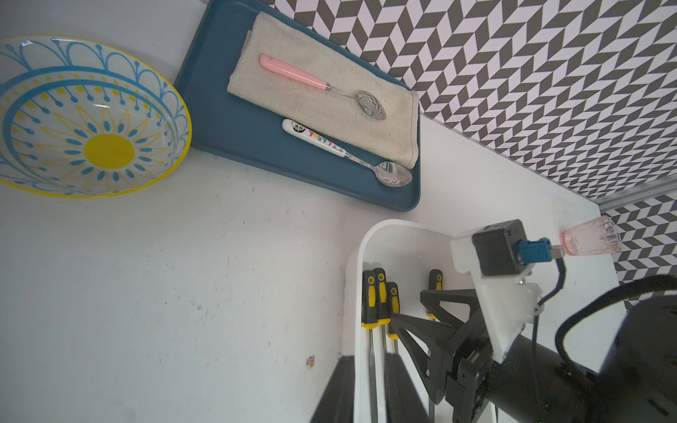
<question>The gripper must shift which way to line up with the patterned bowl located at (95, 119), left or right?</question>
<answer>left</answer>
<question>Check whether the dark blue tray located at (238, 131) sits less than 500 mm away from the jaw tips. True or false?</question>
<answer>true</answer>
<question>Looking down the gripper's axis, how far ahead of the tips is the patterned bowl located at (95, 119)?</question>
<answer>179 mm</answer>
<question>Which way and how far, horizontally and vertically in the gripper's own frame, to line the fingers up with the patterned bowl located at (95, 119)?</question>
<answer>244 mm left, 69 mm up</answer>
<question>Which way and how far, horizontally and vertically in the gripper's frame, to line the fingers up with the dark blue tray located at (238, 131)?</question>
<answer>139 mm left, 51 mm up</answer>
